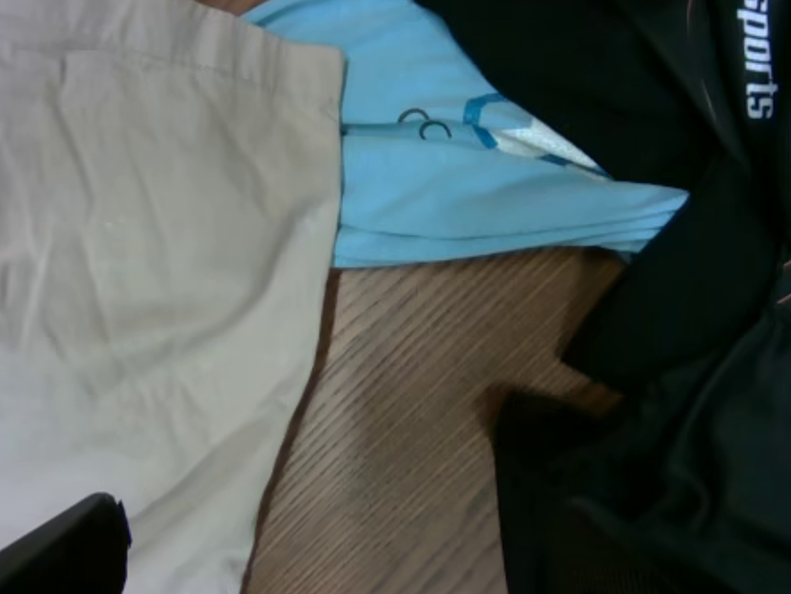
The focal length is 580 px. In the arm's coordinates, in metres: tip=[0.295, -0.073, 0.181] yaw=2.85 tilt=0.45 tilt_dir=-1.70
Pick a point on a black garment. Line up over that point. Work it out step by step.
Black garment: at (734, 97)
Spot straight below the gripper: (369, 390)
Gap right in the picture ≈ 0.141 m
Gap up in the picture ≈ 0.121 m
Picture right, in the arm's axes = (cos(yaw), sin(yaw)) = (cos(2.85), sin(2.85)) = (-0.958, 0.287)
Picture up, in the arm's axes = (-sin(yaw), cos(yaw)) = (-0.287, -0.958)
Move = gap right · picture right + gap up · picture up = 0.141 · (-0.958, 0.287) + 0.121 · (-0.287, -0.958) = (-0.170, -0.075) m
Target = tip + move = (0.295, -0.073) + (-0.170, -0.075) = (0.125, -0.148) m
Length of the move = √((-0.170)² + (-0.075)²) = 0.186 m
Lined up before moving (within 0.02 m)? 0.186 ≥ 0.02, so no
